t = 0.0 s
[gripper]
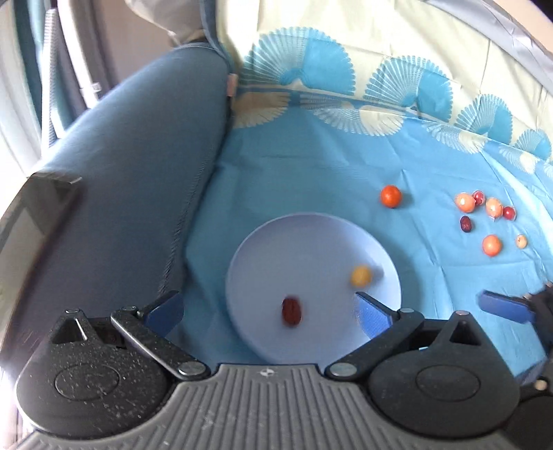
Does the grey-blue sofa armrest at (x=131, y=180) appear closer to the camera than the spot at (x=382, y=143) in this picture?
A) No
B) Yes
B
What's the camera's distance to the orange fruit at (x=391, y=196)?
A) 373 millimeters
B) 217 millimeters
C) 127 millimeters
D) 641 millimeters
A
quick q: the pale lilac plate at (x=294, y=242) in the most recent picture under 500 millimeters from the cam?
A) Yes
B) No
A
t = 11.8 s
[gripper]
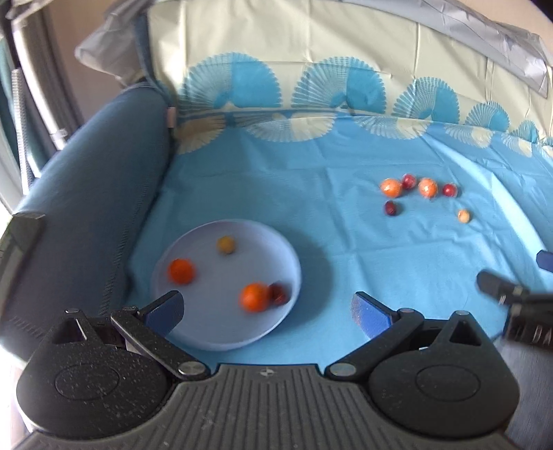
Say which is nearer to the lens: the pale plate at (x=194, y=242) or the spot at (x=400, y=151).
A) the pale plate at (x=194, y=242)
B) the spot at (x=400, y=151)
A
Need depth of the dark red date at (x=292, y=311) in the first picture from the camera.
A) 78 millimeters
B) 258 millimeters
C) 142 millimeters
B
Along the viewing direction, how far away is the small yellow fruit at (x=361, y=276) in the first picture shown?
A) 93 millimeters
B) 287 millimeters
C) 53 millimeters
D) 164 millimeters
B
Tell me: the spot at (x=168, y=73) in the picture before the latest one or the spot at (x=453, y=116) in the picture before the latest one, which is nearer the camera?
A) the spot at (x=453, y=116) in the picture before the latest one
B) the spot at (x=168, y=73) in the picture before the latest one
B
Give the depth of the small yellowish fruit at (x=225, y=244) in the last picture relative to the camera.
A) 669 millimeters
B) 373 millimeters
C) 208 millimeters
B
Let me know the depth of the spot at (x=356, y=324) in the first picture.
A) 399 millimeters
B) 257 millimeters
B
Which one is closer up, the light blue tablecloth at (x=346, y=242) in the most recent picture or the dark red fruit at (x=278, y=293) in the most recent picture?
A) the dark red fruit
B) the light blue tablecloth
A
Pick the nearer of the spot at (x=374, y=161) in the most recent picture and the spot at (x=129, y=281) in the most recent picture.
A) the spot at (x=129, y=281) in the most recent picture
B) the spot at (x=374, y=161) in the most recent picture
A
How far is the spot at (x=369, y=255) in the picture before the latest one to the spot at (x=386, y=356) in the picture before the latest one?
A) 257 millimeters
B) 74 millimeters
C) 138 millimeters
A
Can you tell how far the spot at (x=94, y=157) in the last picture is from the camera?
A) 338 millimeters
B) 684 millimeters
A
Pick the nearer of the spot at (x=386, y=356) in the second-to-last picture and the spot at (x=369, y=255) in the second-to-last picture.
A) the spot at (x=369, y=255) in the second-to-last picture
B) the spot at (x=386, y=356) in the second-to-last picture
B
